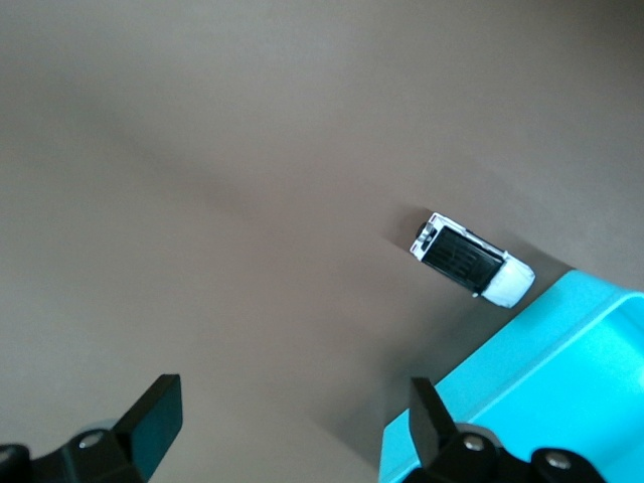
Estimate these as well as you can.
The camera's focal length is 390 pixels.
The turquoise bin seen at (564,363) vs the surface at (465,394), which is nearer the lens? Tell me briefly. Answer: The surface at (465,394), by the look of it.
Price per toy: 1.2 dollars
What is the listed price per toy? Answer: 1.2 dollars
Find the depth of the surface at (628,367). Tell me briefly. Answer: Around 39.4 cm.
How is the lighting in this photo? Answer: Dim and uneven, with soft shadows
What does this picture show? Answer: A small white and black toy vehicle sits on a plain greyish-brown surface beside a bright turquoise bin, with black gripper fingers at the bottom edge.
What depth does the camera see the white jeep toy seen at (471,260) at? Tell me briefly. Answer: I'd estimate 36.4 cm.
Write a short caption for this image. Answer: A toy car rests next to a turquoise bin, seen from above.
